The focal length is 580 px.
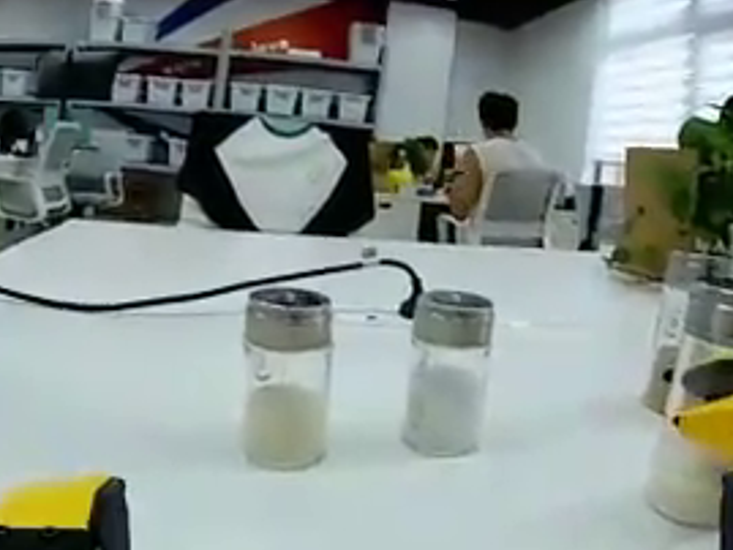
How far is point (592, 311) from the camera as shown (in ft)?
2.322

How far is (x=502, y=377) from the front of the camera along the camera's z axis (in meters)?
0.451

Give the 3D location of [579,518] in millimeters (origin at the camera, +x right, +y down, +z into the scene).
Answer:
(102, 123, 252)

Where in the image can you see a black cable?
(162, 300)

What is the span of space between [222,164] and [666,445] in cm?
120.1

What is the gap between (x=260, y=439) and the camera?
290mm

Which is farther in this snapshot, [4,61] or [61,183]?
[4,61]

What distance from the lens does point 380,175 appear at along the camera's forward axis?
2.955 metres

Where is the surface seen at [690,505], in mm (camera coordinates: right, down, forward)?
(153, 116, 231)

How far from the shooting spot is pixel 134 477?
0.856 ft

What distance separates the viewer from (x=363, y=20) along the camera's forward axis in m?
5.011

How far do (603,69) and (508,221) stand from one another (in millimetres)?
2097

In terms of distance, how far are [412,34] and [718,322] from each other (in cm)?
523.2

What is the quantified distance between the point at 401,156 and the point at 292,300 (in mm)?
3024

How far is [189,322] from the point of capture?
1.717ft

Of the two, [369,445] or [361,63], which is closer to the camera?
[369,445]

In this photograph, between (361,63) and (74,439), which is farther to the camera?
(361,63)

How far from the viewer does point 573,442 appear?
33.8 cm
